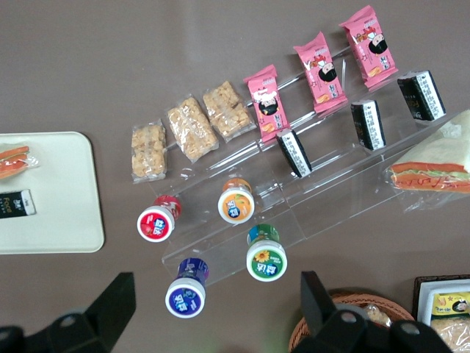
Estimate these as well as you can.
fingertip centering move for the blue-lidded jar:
6.5 cm left, then 14.3 cm down
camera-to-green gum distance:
37.7 cm
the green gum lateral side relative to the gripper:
Right
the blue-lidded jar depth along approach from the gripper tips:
22.2 cm
